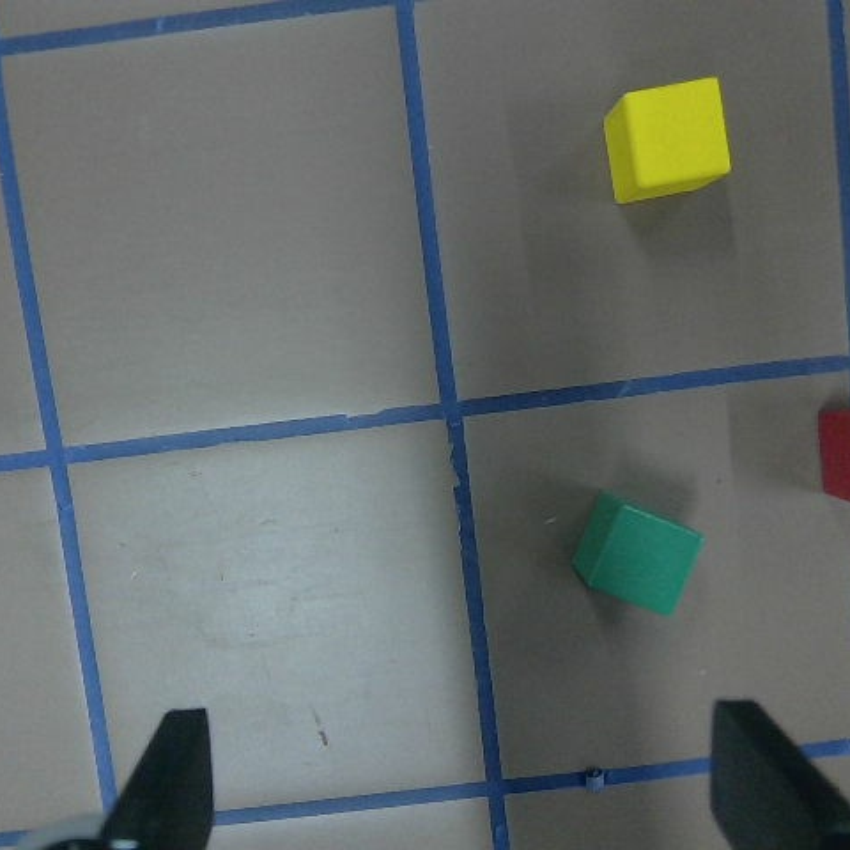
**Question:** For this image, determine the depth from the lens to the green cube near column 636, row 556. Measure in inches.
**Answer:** 17.9 in

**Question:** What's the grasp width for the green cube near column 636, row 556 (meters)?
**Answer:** 0.061 m

